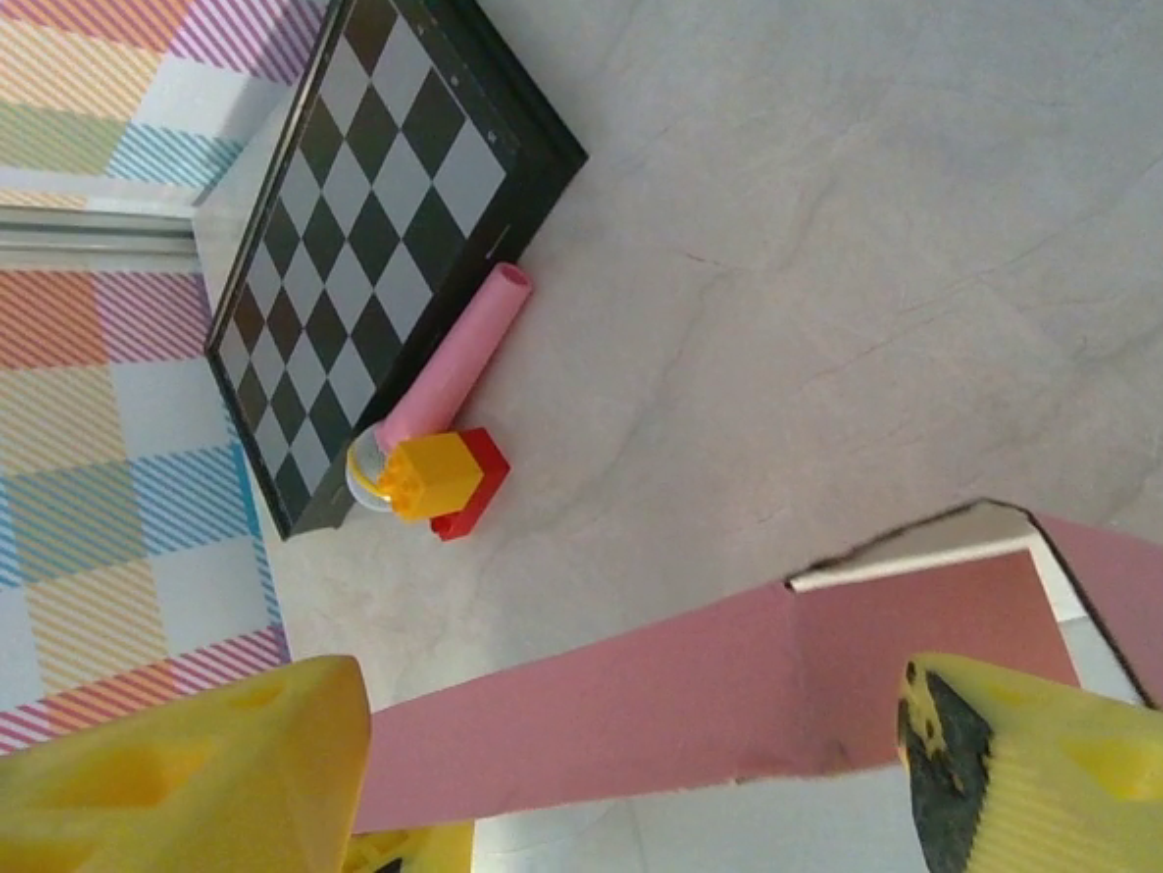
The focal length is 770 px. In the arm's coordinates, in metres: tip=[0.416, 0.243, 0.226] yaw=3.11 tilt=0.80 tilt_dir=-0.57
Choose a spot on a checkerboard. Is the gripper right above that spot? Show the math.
Checkerboard: pixel (424, 157)
Going straight down, the gripper lands at: (1057, 469)
Error right in the image ≈ -0.278 m
Error up in the image ≈ 0.137 m
Image right, in the arm's axes = (cos(yaw), sin(yaw)) = (cos(3.11), sin(3.11)) = (-1.000, 0.032)
Image up, in the arm's axes = (-sin(yaw), cos(yaw)) = (-0.032, -1.000)
Move = error right × image right + error up × image up = -0.278 × (-1.000, 0.032) + 0.137 × (-0.032, -1.000) = (0.274, -0.146) m
New position = tip + move = (0.416, 0.243) + (0.274, -0.146) = (0.690, 0.097) m
Length of the move = √(0.274² + (-0.146)²) = 0.310 m
Lined up (within 0.02 m)? 0.310 ≥ 0.02, so no
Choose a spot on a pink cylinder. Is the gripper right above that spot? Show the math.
Pink cylinder: pixel (428, 407)
Going straight down, the gripper lands at: (1057, 469)
Error right in the image ≈ -0.305 m
Error up in the image ≈ 0.008 m
Image right, in the arm's axes = (cos(yaw), sin(yaw)) = (cos(3.11), sin(3.11)) = (-1.000, 0.032)
Image up, in the arm's axes = (-sin(yaw), cos(yaw)) = (-0.032, -1.000)
Move = error right × image right + error up × image up = -0.305 × (-1.000, 0.032) + 0.008 × (-0.032, -1.000) = (0.305, -0.018) m
New position = tip + move = (0.416, 0.243) + (0.305, -0.018) = (0.721, 0.225) m
Length of the move = √(0.305² + (-0.018)²) = 0.306 m
Lined up (within 0.02 m)? 0.306 ≥ 0.02, so no
